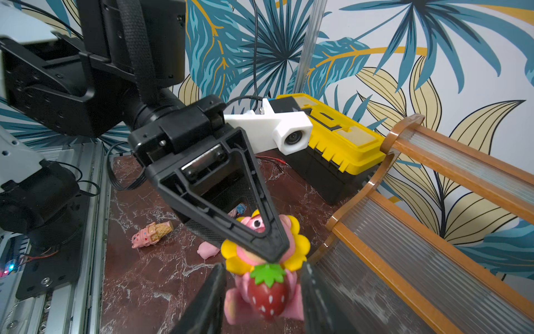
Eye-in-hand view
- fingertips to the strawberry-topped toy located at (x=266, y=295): 14 millimetres
